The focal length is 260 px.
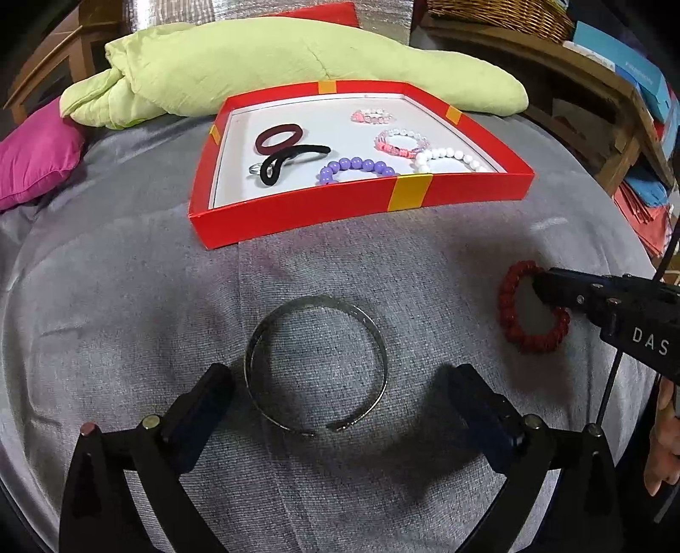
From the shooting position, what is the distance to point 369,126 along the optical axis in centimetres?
23.5

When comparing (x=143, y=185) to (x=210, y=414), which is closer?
(x=210, y=414)

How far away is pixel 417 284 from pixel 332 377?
0.07 metres

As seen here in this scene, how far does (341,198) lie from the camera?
0.15 meters

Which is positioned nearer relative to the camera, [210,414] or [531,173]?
[210,414]

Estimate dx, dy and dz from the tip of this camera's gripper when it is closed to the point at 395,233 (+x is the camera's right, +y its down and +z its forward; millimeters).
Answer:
(34, -71, 24)

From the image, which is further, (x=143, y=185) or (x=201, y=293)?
(x=143, y=185)

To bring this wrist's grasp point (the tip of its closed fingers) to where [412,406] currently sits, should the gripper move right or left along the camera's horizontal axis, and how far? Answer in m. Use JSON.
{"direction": "right", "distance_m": 0.032}

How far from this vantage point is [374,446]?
9.3 centimetres

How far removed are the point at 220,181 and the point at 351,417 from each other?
19.8 cm

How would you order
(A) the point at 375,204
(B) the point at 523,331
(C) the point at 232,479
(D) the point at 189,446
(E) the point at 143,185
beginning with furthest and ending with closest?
(E) the point at 143,185 → (A) the point at 375,204 → (B) the point at 523,331 → (C) the point at 232,479 → (D) the point at 189,446

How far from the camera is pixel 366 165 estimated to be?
0.598 feet

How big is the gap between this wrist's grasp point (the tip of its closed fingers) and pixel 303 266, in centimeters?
5.3

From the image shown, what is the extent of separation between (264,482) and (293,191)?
0.469 ft

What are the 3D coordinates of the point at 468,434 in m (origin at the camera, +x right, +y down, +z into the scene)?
(0.057, 0.063, 0.093)

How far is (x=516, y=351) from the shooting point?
0.11 m

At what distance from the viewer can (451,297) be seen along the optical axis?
130mm

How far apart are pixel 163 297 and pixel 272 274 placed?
0.07 m

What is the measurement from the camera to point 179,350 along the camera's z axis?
0.11 metres

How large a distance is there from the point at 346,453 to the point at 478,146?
0.29 meters

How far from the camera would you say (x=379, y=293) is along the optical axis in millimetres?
131

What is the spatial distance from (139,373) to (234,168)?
179mm

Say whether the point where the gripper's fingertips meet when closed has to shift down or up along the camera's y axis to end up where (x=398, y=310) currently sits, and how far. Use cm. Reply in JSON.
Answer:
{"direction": "up", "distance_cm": 2.6}

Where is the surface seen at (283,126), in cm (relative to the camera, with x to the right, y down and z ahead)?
(-5.7, -16.8, 22.3)

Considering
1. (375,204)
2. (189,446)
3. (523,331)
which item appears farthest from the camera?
(375,204)

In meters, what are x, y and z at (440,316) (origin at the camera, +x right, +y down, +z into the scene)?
(0.051, 0.012, 0.123)

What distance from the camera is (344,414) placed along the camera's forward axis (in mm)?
100
